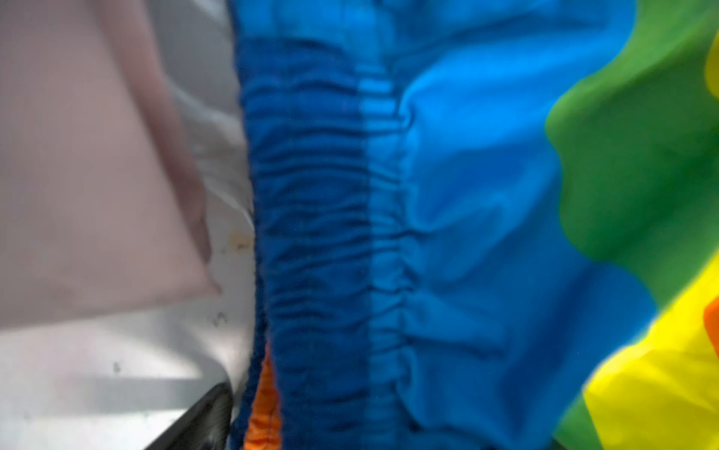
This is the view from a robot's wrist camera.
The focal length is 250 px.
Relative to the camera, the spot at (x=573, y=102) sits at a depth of 6.9 centimetres.
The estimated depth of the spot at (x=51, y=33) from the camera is 6.1 centimetres.
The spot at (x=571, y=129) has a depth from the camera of 7.1 centimetres.
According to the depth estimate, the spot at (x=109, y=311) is 8.1 centimetres from the camera.
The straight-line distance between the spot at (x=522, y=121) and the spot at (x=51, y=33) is 12.0 centimetres.
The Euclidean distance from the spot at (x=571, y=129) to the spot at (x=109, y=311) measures 14.9 centimetres.
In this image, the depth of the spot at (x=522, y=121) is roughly 6.8 centimetres.
